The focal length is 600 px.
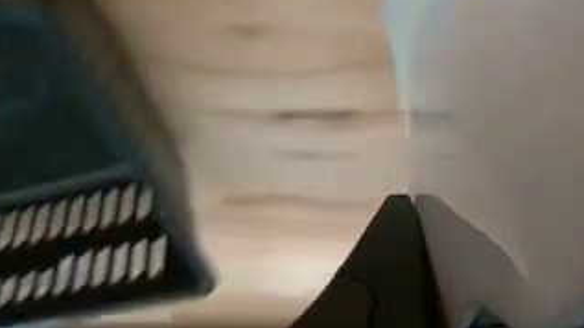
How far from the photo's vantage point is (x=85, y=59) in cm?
17.6

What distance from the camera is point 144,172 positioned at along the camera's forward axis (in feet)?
0.646

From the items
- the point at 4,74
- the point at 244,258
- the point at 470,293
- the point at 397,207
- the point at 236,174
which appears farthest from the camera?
the point at 244,258

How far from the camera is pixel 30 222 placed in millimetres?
238

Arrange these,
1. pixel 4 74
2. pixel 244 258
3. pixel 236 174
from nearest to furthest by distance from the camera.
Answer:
pixel 4 74
pixel 236 174
pixel 244 258

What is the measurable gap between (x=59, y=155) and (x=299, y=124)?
0.090 metres

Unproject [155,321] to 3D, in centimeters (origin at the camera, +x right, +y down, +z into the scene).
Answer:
(-6.9, 8.0, 31.9)

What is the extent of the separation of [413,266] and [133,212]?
0.162m

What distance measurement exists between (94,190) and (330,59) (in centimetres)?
10.4

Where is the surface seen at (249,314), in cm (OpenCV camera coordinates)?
(-2.1, 7.8, 31.9)

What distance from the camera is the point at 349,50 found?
0.207 m

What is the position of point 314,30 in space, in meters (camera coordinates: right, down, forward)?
(0.008, -0.046, 0.201)

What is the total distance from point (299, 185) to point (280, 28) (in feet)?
0.253

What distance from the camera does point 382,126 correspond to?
0.232 m

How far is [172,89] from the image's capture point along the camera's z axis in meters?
0.216

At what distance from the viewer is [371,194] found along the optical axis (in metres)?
0.259

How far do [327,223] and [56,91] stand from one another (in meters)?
0.127

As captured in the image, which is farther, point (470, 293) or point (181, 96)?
point (181, 96)

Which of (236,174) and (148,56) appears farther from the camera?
(236,174)

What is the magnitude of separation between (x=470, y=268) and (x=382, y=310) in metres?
0.015

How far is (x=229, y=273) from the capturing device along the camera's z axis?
0.294 m

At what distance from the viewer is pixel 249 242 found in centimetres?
27.8
